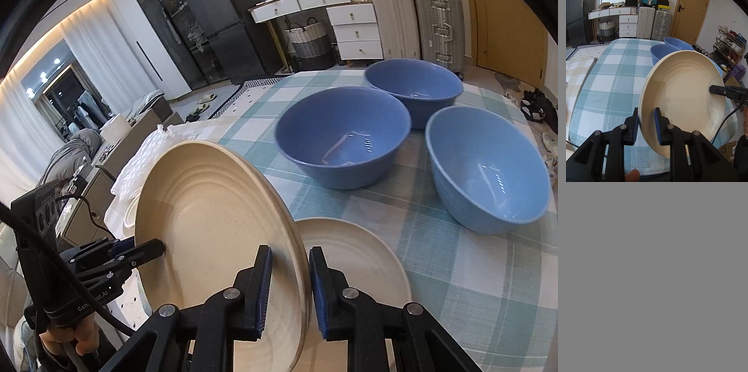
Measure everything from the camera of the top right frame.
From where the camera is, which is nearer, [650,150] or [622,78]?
[650,150]

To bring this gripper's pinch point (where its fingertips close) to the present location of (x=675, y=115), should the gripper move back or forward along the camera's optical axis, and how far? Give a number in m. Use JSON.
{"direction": "forward", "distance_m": 0.029}

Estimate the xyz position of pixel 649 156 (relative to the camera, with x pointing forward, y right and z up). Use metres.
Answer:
(0.180, -0.015, -0.177)

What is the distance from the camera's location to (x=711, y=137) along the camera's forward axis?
0.154 metres

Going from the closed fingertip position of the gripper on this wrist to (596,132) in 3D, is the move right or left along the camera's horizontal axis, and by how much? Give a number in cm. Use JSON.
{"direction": "left", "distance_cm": 4.1}

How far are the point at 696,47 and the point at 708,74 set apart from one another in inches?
99.48

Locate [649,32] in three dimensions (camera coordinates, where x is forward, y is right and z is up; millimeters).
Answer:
(1650, -129, 1350)

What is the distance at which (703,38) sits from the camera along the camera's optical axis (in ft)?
7.486

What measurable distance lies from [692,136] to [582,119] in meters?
0.295

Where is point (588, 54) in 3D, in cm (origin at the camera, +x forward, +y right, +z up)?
(116.9, -133.1, 71.4)

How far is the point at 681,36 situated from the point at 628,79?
2894mm

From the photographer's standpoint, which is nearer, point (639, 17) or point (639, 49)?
point (639, 49)

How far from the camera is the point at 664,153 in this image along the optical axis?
4.58 inches

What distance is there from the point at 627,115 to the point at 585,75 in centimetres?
43.7

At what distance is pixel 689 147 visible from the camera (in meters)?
0.067

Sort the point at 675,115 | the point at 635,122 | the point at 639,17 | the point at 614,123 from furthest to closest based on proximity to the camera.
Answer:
the point at 639,17 > the point at 614,123 > the point at 675,115 > the point at 635,122

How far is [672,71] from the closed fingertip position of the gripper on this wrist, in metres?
0.080

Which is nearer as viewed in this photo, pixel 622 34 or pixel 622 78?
pixel 622 78

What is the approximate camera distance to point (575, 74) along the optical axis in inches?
14.97

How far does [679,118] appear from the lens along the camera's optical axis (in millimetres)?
162

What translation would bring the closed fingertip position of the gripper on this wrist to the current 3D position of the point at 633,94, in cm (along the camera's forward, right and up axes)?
(16.0, -6.8, 1.9)

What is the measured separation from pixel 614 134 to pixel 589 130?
0.690 ft

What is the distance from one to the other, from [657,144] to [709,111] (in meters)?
0.154

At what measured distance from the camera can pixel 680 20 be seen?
189.7 centimetres

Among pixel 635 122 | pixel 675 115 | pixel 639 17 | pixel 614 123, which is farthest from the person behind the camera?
pixel 639 17

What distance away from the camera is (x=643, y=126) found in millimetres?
113

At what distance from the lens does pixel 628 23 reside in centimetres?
136.3
